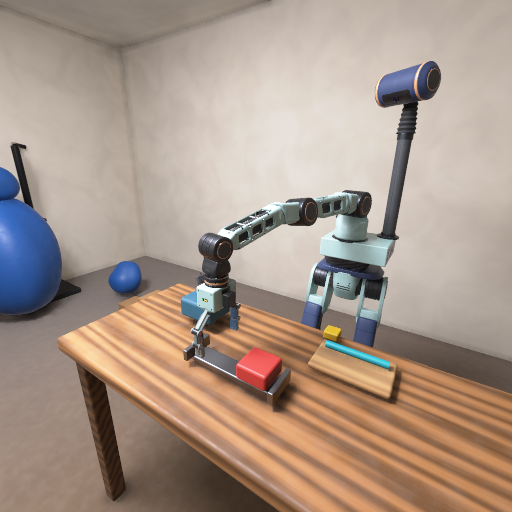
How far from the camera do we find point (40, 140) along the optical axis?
2820 millimetres

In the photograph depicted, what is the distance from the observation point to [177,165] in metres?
3.31

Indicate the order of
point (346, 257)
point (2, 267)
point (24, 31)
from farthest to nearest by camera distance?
point (24, 31), point (2, 267), point (346, 257)

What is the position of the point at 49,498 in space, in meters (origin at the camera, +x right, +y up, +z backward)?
(-0.869, -1.020, -1.172)

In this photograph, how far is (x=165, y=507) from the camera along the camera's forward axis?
3.767 ft

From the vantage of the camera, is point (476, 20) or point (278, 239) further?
point (278, 239)

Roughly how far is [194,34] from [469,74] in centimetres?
241.0

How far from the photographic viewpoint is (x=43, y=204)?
2944 millimetres

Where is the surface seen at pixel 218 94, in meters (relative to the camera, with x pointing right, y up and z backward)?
(-0.372, 1.602, -2.764)

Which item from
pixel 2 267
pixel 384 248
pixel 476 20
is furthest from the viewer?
pixel 2 267

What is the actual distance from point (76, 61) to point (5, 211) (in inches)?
74.38

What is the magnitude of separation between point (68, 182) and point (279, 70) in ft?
8.27

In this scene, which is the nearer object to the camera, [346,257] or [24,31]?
[346,257]

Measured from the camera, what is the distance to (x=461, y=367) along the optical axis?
1969mm

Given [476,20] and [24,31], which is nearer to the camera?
[476,20]

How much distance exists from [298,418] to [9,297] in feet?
8.36

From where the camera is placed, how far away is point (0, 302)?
2.20m

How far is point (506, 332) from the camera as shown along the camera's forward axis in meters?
2.01

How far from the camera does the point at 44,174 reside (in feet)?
9.52

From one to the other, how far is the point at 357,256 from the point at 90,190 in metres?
3.32

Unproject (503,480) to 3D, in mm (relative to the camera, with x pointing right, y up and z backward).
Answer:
(470, -427, -530)

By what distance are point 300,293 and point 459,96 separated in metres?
1.97

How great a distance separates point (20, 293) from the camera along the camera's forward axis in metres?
2.20
